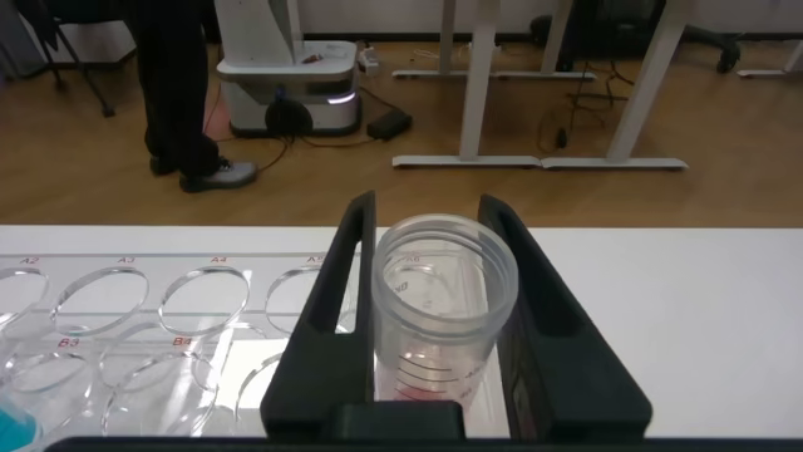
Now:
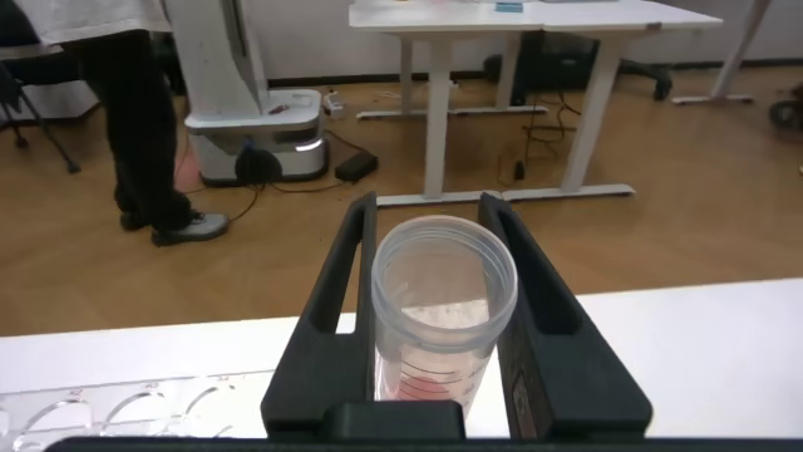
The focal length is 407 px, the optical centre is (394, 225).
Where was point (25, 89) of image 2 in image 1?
[63, 29]
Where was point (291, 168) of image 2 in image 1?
[322, 122]
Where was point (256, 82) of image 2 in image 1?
[292, 33]
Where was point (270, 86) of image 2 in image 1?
[305, 38]
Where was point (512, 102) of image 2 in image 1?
[558, 67]
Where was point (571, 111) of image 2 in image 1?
[622, 80]
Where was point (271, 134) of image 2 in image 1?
[304, 85]
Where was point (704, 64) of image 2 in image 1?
[781, 36]
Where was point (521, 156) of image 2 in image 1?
[564, 124]
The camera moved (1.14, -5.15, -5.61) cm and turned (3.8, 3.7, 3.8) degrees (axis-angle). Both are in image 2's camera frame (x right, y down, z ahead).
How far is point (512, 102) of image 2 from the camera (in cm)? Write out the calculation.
Match in image 1: (558, 67)
Lens distortion: small
Corrected for the turn = (558, 67) rotated by (-3.8, -3.7, -3.8) degrees = (515, 91)
Disparity in y = 91 − 102 = -11 px
Pixels from centre = 91 − 225 = -134 px
Depth = (focal length × move down − pixels from centre × move ahead) / disparity = (407 × (-5.15) − (-134) × (-5.61)) / (-11) = (-2096.05 − 751.74) / (-11) = -2847.79 / (-11) = 258.9 cm
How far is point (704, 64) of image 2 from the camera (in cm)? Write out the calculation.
Match in image 1: (781, 36)
Lens distortion: small
Corrected for the turn = (781, 36) rotated by (-3.8, -3.7, -3.8) degrees = (713, 55)
Disparity in x = 713 − 704 = 9 px, too small to triangulate
Depth by eye ≈ 322.1 cm
